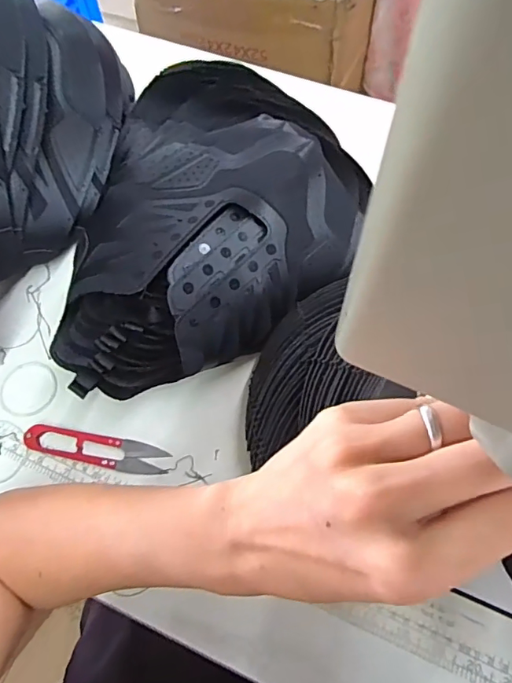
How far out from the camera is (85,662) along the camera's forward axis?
498mm

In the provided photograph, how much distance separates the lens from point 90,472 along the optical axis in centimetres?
40.2

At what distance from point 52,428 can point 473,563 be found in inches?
13.86

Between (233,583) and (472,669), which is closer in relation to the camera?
(233,583)

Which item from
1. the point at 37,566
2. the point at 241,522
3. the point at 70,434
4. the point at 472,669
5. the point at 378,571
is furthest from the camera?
the point at 70,434

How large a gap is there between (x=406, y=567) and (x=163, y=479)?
0.28 m

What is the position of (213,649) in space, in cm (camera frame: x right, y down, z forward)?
(-3.0, 22.0, 34.7)

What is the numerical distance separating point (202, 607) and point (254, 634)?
0.04 metres

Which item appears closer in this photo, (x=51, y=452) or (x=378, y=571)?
(x=378, y=571)

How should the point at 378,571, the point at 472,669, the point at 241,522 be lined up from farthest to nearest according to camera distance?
the point at 472,669
the point at 241,522
the point at 378,571

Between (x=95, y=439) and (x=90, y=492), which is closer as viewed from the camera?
(x=90, y=492)

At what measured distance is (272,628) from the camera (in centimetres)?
35.8

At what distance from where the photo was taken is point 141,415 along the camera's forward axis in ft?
1.37

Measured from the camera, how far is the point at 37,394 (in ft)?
1.42

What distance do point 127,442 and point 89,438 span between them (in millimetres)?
33

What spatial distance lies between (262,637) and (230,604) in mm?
32

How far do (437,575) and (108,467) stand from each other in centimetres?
30.8

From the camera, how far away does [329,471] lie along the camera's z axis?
0.17 metres

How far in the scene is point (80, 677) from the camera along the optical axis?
1.618ft

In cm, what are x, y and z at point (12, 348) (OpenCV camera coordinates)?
(-22.1, 0.7, 44.7)

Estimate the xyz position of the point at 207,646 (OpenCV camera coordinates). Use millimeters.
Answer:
(-35, 219, 348)

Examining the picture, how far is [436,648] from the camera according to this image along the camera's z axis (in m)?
0.35

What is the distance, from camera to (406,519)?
0.502 ft
